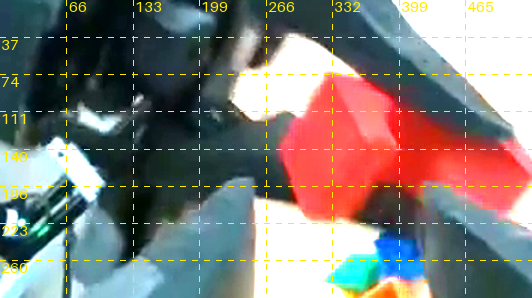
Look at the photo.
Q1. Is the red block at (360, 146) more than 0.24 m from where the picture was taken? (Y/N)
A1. N.

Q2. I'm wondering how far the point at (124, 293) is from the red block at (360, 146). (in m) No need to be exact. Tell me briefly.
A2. Looks like 0.09 m.

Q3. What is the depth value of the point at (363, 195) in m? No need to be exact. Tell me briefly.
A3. 0.16 m.

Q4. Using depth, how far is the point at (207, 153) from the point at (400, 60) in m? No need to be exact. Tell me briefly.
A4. 0.06 m

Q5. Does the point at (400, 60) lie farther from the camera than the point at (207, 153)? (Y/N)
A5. N.

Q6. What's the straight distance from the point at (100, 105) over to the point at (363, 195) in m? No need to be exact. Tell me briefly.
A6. Roughly 0.08 m in a straight line.

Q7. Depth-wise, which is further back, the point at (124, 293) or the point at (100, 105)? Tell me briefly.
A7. The point at (100, 105), by depth.

